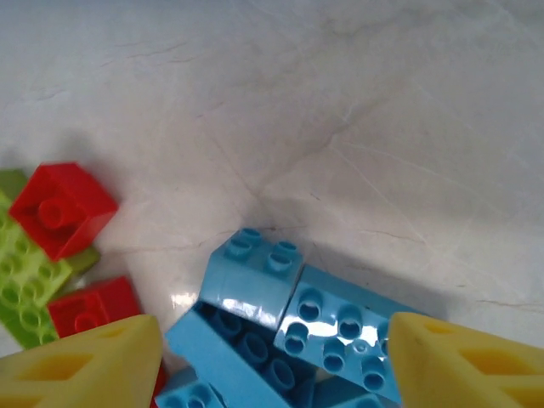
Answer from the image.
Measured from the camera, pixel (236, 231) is 15 cm away.
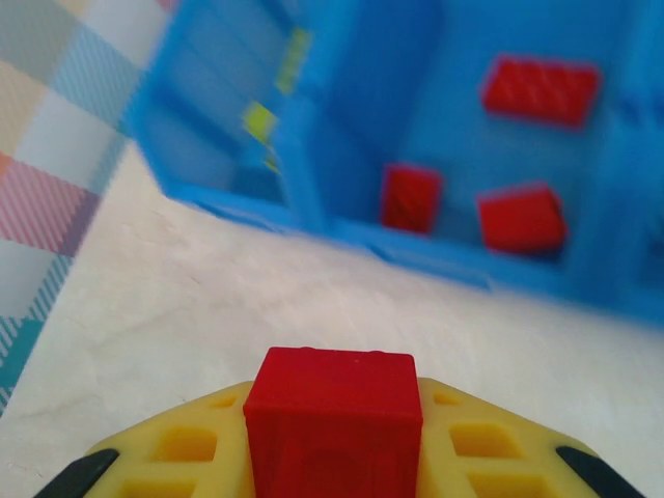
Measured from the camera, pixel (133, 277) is 41 cm away.
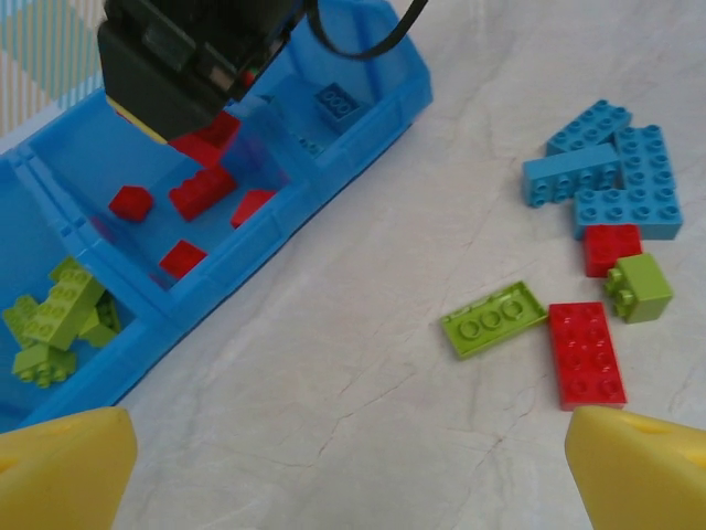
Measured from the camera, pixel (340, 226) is 39 cm away.
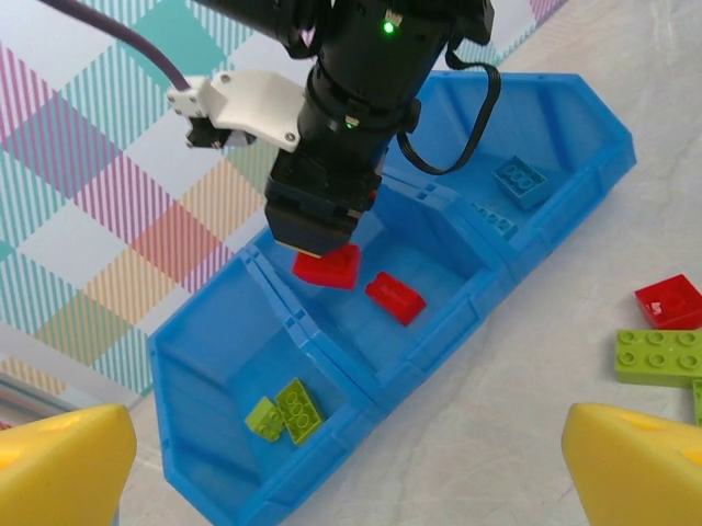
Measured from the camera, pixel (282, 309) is 37 cm away.
